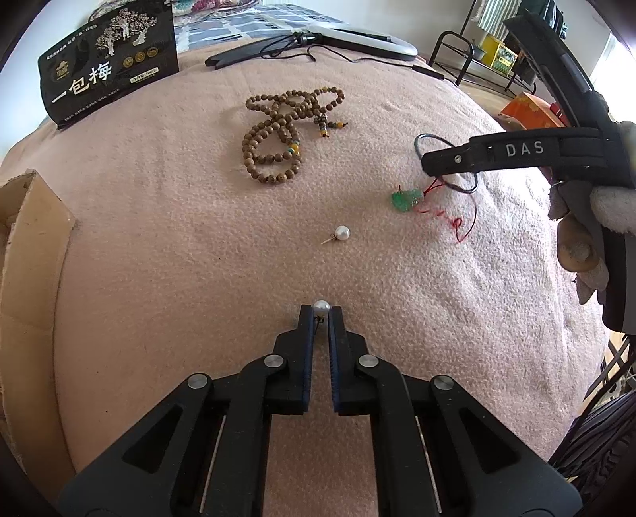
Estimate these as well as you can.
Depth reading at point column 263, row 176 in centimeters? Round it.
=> 16 cm or so.
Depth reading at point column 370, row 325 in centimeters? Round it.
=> 13 cm or so.
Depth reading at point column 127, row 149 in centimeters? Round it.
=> 17 cm or so.
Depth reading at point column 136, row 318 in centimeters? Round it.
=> 11 cm or so.
